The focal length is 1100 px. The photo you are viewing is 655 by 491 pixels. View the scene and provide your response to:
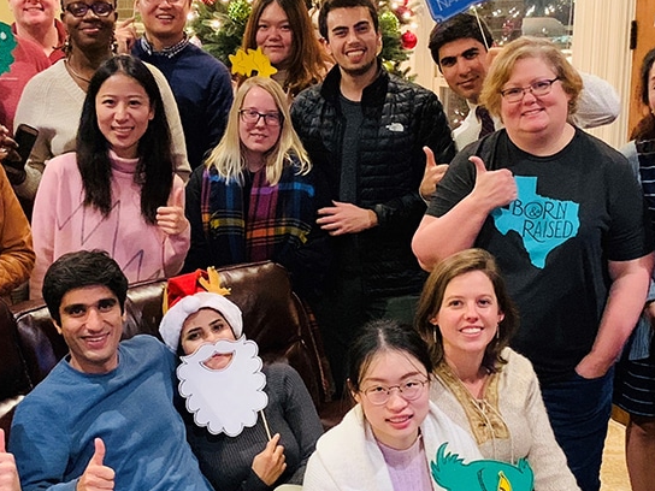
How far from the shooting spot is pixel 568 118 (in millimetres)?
2801

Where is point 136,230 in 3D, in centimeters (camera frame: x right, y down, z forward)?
(-55, -4, 316)

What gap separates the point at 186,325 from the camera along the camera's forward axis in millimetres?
2799

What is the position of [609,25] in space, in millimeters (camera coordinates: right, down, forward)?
(1253, -977, 4932)

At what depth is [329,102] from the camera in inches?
137

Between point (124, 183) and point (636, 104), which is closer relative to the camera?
point (124, 183)

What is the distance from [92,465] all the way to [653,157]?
181 cm

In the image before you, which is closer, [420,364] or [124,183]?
[420,364]

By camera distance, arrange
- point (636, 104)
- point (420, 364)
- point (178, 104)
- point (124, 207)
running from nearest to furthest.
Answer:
point (420, 364)
point (124, 207)
point (178, 104)
point (636, 104)

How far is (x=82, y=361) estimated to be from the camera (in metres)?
2.59

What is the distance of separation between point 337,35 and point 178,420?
1.37m

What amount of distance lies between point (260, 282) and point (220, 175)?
363 millimetres

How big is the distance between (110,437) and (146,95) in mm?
1041

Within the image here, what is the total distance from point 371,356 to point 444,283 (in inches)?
11.4

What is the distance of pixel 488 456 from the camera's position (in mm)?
2489

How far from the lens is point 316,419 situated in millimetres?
2962

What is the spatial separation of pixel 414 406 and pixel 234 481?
0.66 metres

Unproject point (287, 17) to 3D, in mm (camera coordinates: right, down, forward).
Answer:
(-146, -820, 3954)

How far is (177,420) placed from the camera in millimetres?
2694

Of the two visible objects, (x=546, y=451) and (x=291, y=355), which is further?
(x=291, y=355)

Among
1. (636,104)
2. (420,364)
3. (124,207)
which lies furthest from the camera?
(636,104)

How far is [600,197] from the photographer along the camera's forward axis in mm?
2672

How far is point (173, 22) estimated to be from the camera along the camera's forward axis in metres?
3.81
